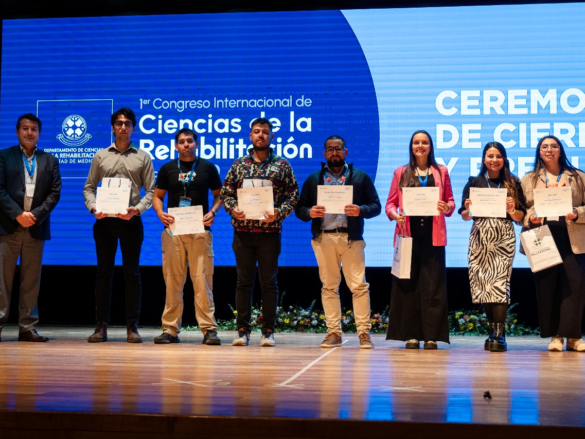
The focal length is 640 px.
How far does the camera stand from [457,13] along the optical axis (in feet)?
19.5

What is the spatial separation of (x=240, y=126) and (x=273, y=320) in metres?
2.20

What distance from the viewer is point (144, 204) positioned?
4.78 meters

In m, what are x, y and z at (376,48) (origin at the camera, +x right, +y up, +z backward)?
(0.78, 1.59, -6.00)

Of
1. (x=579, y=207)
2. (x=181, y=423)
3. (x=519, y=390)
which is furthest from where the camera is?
(x=579, y=207)

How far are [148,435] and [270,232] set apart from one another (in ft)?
8.62

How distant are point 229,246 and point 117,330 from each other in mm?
1307

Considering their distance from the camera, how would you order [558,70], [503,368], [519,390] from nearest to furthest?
[519,390] → [503,368] → [558,70]

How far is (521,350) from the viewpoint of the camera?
178 inches

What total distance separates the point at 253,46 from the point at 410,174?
239cm

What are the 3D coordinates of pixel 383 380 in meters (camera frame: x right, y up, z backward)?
(0.41, -0.72, -2.90)

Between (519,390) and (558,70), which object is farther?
(558,70)

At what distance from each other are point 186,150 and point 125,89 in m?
1.88

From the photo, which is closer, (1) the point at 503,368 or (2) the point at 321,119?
(1) the point at 503,368

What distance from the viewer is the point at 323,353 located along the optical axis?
4119 mm

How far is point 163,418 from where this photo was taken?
2.04 m

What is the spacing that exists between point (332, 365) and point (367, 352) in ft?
2.47

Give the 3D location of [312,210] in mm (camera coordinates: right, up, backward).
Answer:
(141, 65, -4521)

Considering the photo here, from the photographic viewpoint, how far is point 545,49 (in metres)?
5.80

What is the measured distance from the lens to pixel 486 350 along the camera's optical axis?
14.6ft

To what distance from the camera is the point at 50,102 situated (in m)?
6.28

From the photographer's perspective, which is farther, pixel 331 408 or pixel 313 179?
pixel 313 179

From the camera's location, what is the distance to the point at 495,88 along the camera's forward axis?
584 centimetres
